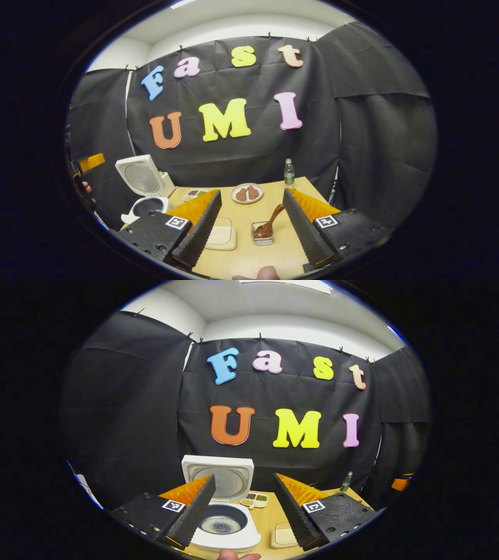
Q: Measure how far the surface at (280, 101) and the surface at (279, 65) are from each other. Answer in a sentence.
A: The distance is about 39.9 centimetres.
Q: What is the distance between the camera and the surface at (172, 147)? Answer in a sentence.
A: The surface at (172, 147) sits about 86.0 centimetres away.
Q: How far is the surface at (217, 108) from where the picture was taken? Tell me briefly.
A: Roughly 86.4 centimetres from the viewpoint.
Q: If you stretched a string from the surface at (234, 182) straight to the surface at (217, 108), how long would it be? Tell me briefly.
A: Roughly 65.3 centimetres.
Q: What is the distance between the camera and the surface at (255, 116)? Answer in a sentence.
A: The depth is 87.9 centimetres.
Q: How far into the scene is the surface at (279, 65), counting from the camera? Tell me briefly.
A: Depth: 83.7 centimetres.
